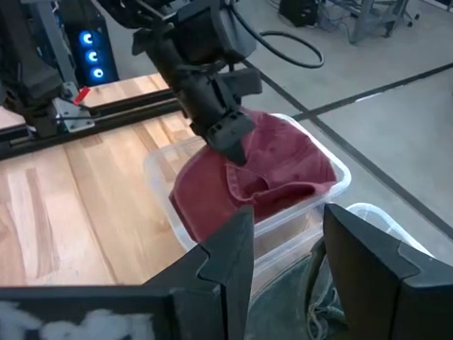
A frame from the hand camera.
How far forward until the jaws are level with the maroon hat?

325 millimetres

